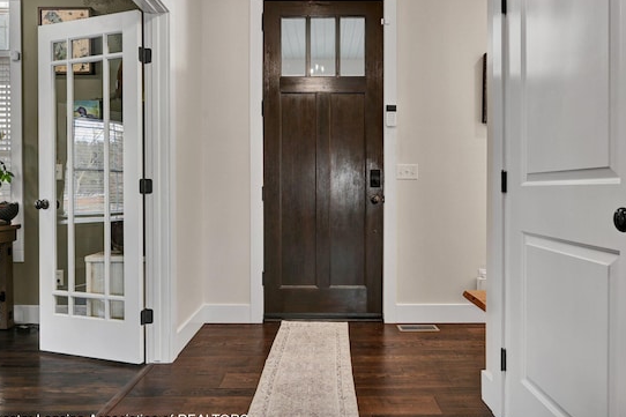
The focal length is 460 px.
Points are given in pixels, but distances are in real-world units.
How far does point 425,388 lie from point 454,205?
1542 mm

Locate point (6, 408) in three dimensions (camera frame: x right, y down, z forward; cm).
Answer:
(-139, 90, 211)

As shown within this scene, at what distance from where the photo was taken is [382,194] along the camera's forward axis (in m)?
3.40

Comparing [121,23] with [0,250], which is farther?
[0,250]

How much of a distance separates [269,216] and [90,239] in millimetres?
1229

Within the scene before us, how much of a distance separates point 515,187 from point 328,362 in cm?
143

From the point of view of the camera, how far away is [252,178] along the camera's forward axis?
3.40 m

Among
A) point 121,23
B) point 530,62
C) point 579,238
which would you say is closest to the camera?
point 579,238

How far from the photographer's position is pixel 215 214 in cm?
343

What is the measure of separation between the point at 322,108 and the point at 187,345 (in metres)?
1.90

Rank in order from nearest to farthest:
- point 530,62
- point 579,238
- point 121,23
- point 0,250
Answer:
point 579,238 < point 530,62 < point 121,23 < point 0,250

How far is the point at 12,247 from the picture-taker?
3.38 meters

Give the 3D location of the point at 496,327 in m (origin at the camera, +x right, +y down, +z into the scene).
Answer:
(0.78, 0.50, 1.94)

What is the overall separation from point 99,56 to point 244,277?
177cm

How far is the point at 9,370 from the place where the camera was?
2.55m

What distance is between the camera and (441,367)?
2520 millimetres

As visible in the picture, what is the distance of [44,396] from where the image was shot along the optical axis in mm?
2209

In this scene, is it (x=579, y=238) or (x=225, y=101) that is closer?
(x=579, y=238)

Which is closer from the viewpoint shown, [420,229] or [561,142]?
[561,142]

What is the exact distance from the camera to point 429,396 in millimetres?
2165

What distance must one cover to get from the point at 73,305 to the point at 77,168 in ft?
2.70

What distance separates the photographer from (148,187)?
2591mm

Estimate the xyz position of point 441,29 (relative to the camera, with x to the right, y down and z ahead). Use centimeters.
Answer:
(96, -133, 333)
